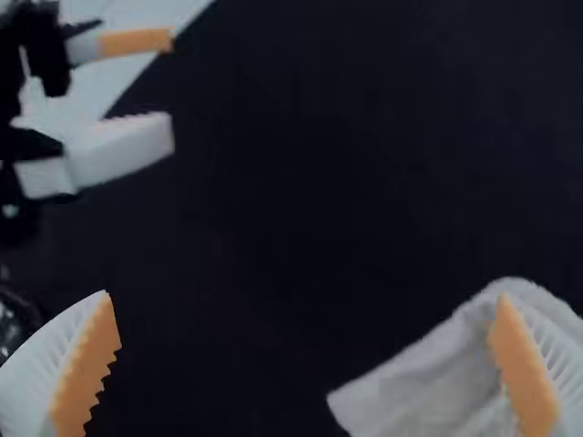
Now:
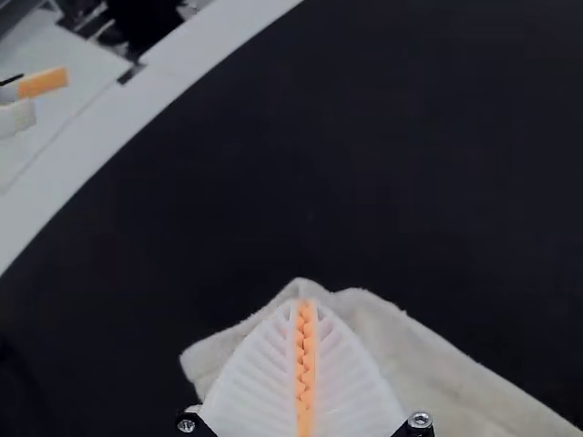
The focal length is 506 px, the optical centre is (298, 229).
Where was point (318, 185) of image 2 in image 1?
[447, 124]
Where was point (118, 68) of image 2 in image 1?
out of view
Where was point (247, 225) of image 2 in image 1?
[358, 169]
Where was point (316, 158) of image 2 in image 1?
[439, 88]
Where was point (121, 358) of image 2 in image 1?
[197, 340]
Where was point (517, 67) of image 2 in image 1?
out of view
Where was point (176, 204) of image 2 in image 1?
[255, 132]
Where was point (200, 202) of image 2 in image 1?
[289, 132]
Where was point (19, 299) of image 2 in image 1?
[52, 248]
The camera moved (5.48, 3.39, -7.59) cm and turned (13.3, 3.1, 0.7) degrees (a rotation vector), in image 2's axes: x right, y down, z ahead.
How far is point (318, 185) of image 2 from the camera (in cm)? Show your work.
Match in image 1: (447, 124)
Lens distortion: too large to triangulate
Depth ≈ 35.3 cm
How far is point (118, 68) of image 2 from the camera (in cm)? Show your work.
Match in image 1: out of view, so can't triangulate
Depth ≈ 70.2 cm
